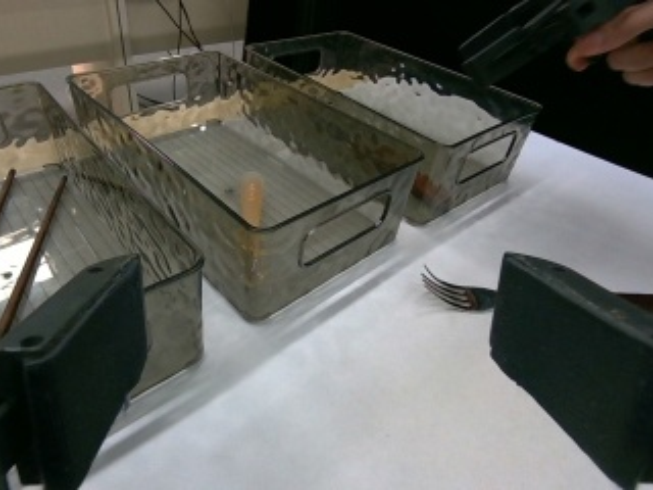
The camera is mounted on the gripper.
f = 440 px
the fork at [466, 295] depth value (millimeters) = 322
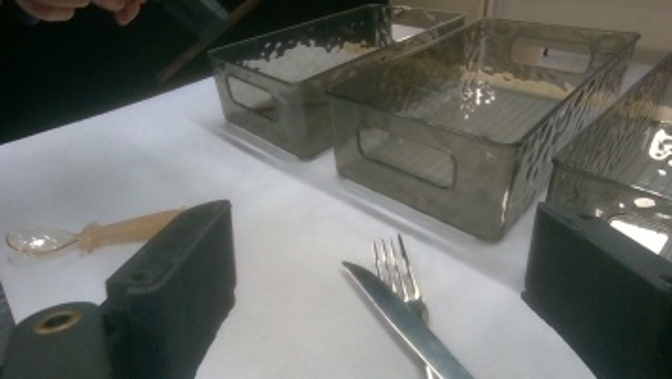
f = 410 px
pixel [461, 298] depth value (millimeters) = 240
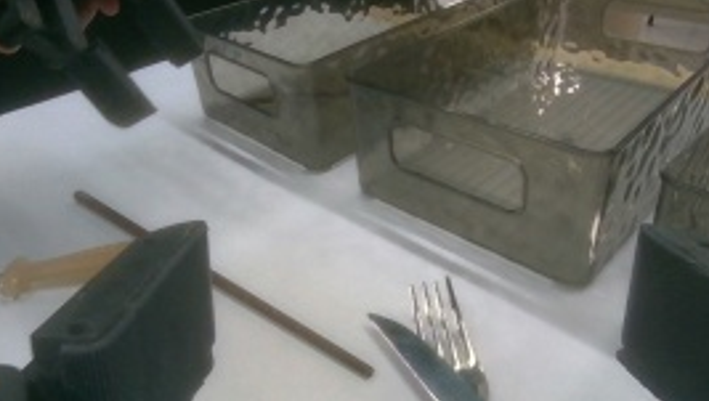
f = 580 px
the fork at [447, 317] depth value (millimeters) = 270
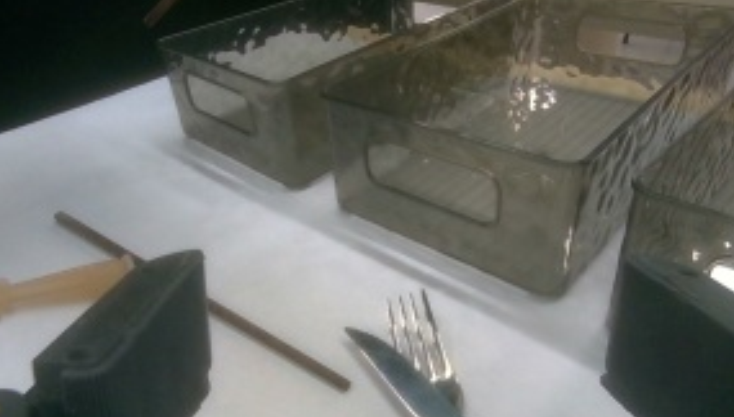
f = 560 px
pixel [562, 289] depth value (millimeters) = 272
